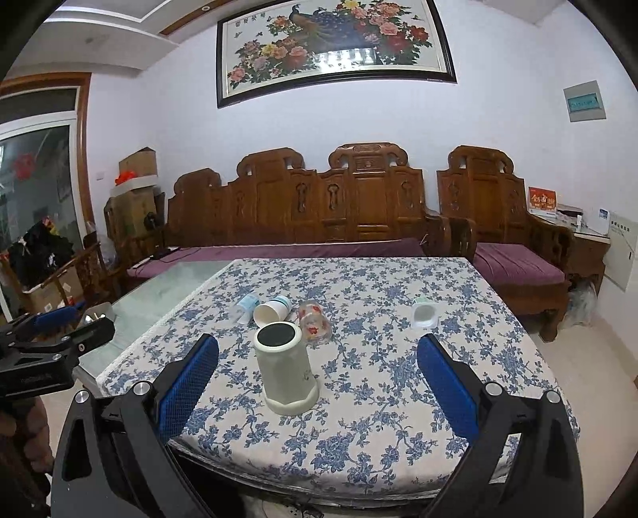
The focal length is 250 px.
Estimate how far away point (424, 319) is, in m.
0.501
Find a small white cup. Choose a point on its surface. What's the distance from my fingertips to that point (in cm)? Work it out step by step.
Where the fingertips would meet: at (319, 336), depth ≈ 12.9 cm
Small white cup: at (278, 308), depth ≈ 54.9 cm
Ahead = object depth - fingertip depth = 54.9 - 12.9 = 42.0 cm
Right of the fingertips ≈ -9.1 cm
Down from the fingertips ≈ 5.4 cm
Straight-line distance = √(ahead² + right² + down²) = √(42.0² + (-9.1)² + 5.4²) = 43.3 cm
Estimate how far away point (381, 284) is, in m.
0.729
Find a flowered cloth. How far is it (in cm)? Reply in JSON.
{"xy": [375, 438], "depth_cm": 28.1}
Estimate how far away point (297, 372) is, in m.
0.316
